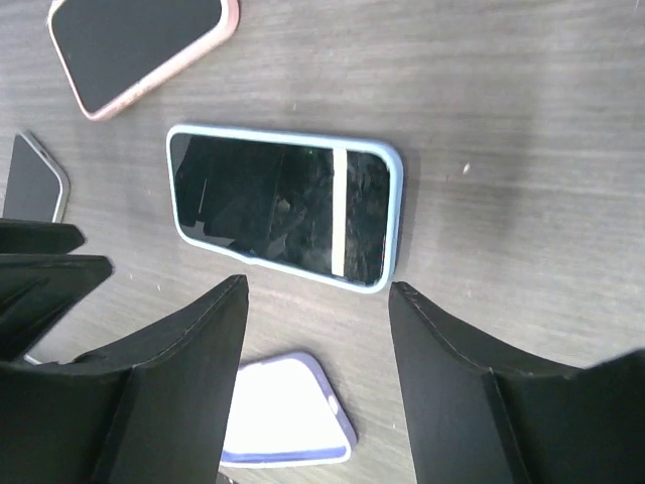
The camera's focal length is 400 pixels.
From the look of it, the surface at (222, 244) is twenty-five centimetres from the camera.
The camera depth at the surface at (294, 233) is twenty-two centimetres.
The actual distance between the light blue phone case near (396, 202) and the surface at (487, 321) is close to seven centimetres.
